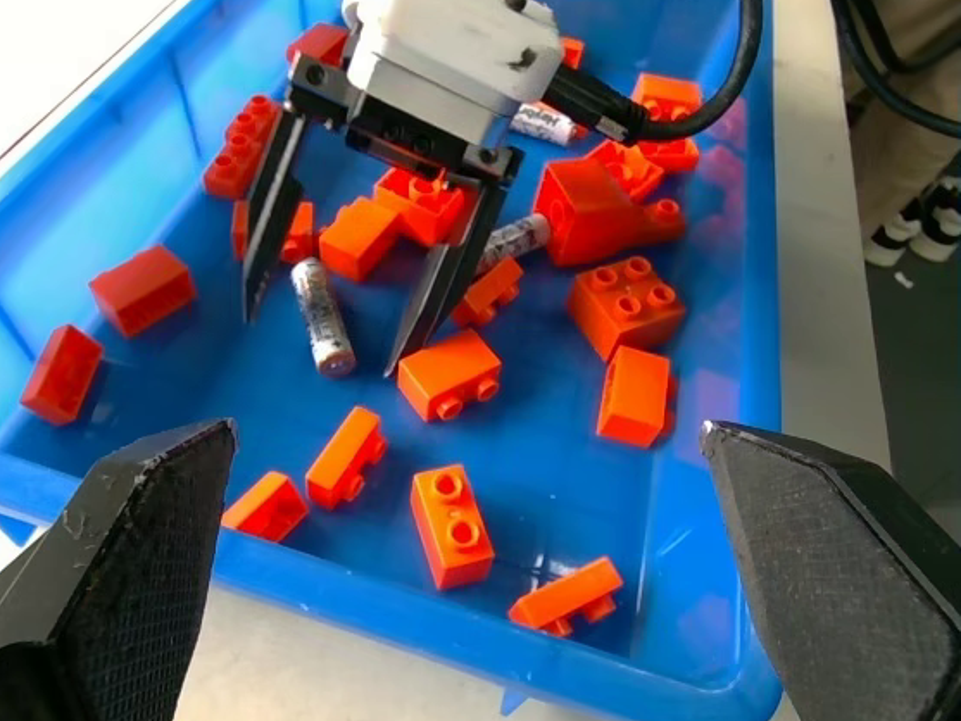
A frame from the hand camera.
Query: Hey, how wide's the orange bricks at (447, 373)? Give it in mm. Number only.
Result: 23
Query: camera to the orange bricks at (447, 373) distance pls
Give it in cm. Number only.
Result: 21.8
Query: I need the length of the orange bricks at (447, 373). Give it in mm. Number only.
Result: 32
